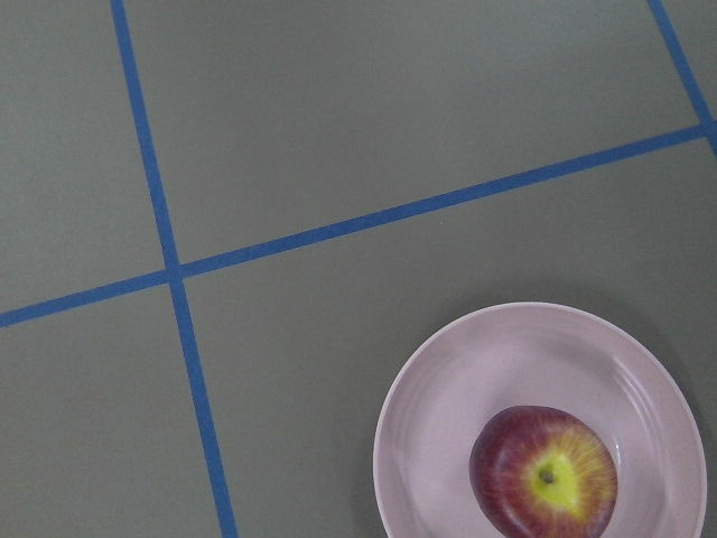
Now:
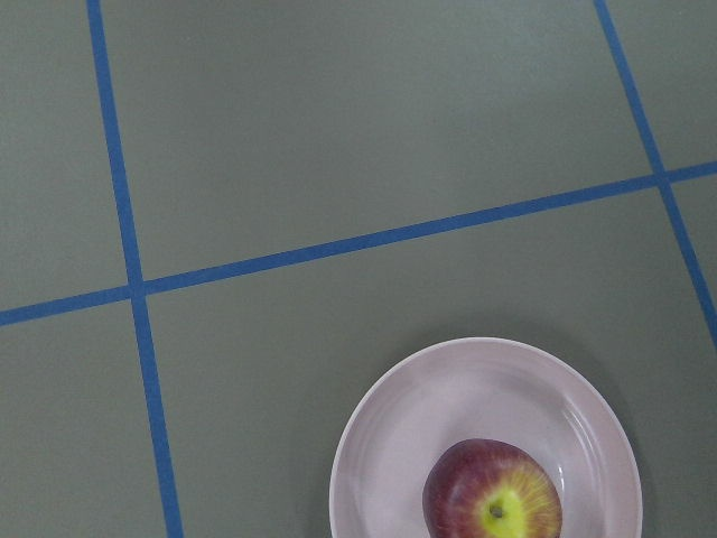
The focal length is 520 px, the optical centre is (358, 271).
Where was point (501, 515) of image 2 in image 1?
[552, 479]
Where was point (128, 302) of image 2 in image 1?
[166, 286]
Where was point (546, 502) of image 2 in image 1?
[599, 465]
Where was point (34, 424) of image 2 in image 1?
[83, 407]
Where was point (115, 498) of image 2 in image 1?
[164, 477]
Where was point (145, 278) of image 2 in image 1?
[181, 261]
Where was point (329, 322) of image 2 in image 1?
[364, 295]
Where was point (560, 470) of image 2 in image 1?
[615, 437]
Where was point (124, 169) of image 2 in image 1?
[156, 157]
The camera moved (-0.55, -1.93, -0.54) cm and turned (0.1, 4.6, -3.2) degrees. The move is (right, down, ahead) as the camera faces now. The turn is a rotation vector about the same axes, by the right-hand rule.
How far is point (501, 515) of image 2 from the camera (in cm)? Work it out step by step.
Match in image 1: (552, 479)
Lens distortion: small
Without the rotation = (552, 479) rotated by (-0.1, -4.6, 3.2) degrees = (494, 484)
Disparity in y = 484 - 515 = -31 px
Pixels from centre = 484 - 271 = 213 px
Depth = (focal length · move down - pixels from centre · move ahead) / disparity = (520 · (-1.93) - 213 · (-0.54)) / (-31) = (-1003.6 - (-115.02)) / (-31) = -888.58 / (-31) = 28.7 cm
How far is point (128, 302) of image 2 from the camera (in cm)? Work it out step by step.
Match in image 1: (166, 286)
Lens distortion: small
Without the rotation = (166, 286) rotated by (-0.1, -4.6, 3.2) degrees = (116, 275)
Disparity in y = 275 - 302 = -27 px
Pixels from centre = 275 - 271 = 4 px
Depth = (focal length · move down - pixels from centre · move ahead) / disparity = (520 · (-1.93) - 4 · (-0.54)) / (-27) = (-1003.6 - (-2.16)) / (-27) = -1001.44 / (-27) = 37.1 cm
